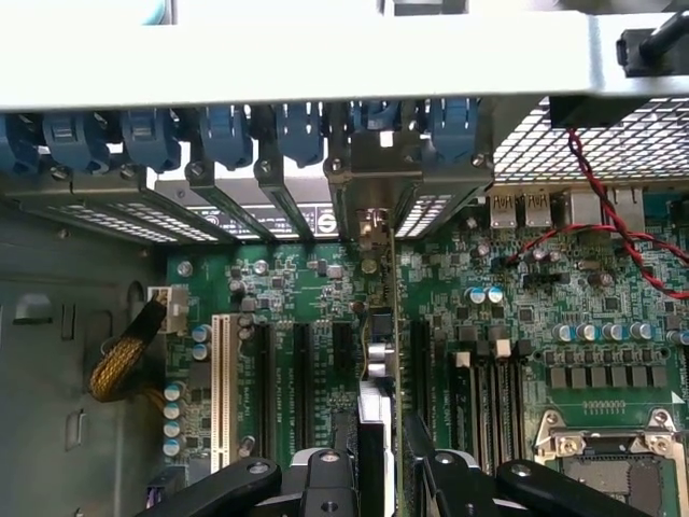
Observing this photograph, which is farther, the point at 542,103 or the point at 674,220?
the point at 674,220

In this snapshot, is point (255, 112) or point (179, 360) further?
point (179, 360)

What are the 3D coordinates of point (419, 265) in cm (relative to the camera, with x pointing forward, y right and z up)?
(22.9, 4.1, -0.1)

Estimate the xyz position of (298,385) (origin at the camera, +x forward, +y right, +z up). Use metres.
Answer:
(0.222, -0.024, -0.064)

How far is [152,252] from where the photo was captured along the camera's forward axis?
0.227 meters

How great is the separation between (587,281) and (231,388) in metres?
0.196

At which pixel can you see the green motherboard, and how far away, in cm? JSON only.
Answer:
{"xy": [505, 324], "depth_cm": 22.4}

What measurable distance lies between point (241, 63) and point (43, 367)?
13.4 centimetres

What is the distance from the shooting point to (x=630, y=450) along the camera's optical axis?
8.45 inches

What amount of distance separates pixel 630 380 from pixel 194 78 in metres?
0.242

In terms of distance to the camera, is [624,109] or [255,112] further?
[255,112]

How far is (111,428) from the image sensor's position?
18.9cm

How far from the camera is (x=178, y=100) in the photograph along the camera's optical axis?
8.2cm

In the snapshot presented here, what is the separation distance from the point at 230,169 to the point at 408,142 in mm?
51

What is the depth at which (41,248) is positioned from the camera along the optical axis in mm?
148

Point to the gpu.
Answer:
(374, 324)

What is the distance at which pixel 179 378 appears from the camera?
0.734 feet

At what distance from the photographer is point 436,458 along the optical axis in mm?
98

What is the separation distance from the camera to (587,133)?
0.141 m
